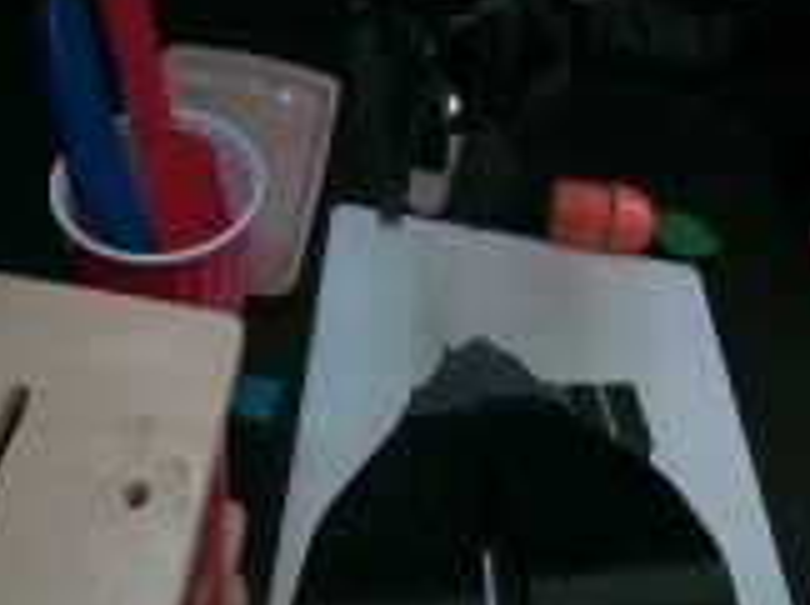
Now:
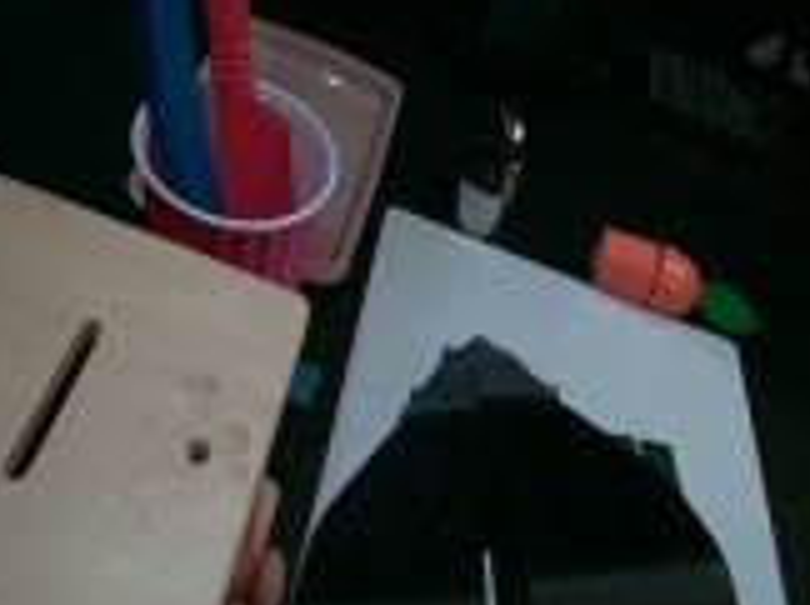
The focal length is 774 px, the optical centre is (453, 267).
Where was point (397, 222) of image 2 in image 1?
[345, 219]
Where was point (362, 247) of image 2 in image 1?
[311, 251]
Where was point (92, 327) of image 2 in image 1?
[21, 392]
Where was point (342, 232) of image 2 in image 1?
[289, 241]
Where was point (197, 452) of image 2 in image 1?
[136, 495]
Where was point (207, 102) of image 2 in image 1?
[126, 141]
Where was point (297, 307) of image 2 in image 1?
[229, 328]
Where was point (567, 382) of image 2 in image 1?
[529, 342]
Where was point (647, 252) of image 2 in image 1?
[599, 196]
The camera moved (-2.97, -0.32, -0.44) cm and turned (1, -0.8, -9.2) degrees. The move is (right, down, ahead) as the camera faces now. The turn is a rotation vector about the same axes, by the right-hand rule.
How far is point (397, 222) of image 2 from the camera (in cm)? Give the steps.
In image 1: (345, 219)
Lens distortion: small, but non-square pixels can throw off triangulation
Estimated depth ≈ 66.7 cm
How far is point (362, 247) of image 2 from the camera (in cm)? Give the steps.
In image 1: (311, 251)
Lens distortion: small
With the camera's turn undone = (311, 251) rotated by (-1, 0.8, 9.2) degrees = (325, 243)
Disparity in x = 325 − 362 = -37 px
Pixels from centre = 325 − 453 = -128 px
Depth = (focal length × move right − pixels from centre × move ahead) ÷ disparity = (774 × (-2.97) − (-128) × (-0.44)) ÷ (-37) = (-2298.78 − 56.32) ÷ (-37) = -2355.1 ÷ (-37) = 63.7 cm
